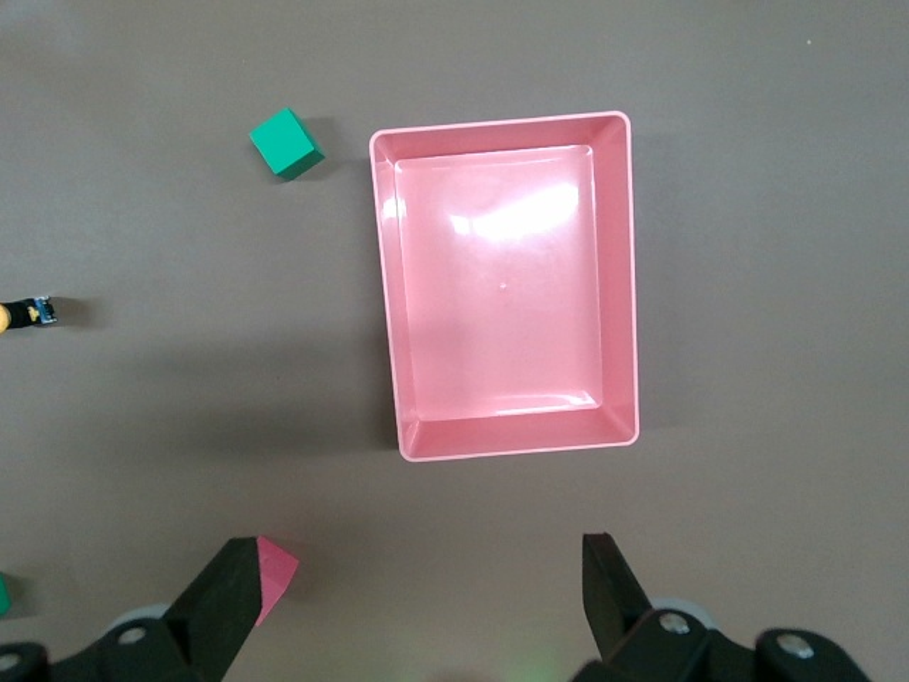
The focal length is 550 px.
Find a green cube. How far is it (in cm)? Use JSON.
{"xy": [281, 138], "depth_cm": 55.3}
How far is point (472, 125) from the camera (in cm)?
50.1
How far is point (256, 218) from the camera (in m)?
0.61
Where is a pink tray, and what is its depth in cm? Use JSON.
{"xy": [506, 223], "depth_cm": 60.9}
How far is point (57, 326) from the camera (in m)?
0.63
